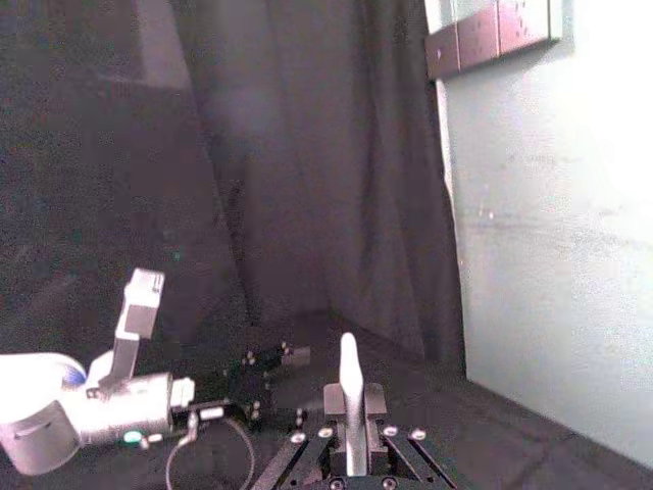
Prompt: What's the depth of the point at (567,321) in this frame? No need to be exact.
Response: 737 mm.

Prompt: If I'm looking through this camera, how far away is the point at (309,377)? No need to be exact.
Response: 648 mm.

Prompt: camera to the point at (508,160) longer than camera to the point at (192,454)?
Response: Yes.

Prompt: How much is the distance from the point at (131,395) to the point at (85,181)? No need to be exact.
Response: 489 mm.

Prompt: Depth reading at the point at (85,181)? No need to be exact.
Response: 713 mm.

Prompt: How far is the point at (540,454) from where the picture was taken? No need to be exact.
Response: 419 mm.

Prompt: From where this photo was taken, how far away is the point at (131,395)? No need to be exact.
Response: 378 mm.

